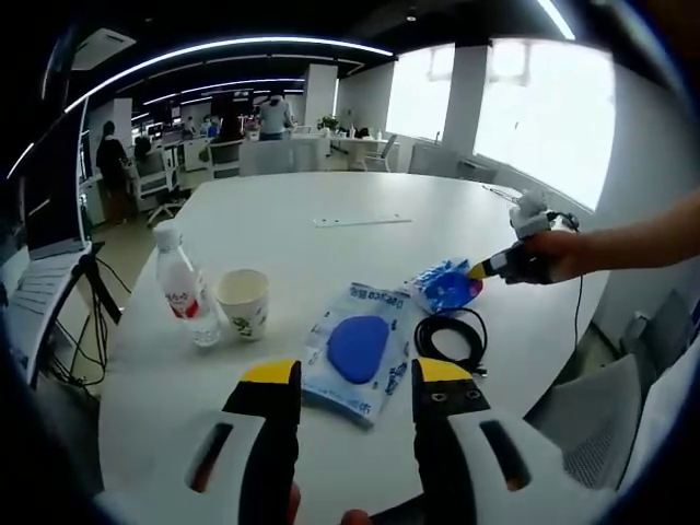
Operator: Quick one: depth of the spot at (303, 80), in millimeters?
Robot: It's 5159mm away.
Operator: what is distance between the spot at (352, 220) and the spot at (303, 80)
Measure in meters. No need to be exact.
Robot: 7.11m
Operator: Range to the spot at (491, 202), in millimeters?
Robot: Close to 1067mm.
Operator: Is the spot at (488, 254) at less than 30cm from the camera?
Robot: No
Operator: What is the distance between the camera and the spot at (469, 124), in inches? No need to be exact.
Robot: The depth is 97in.
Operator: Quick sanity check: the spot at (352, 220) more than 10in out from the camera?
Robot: Yes
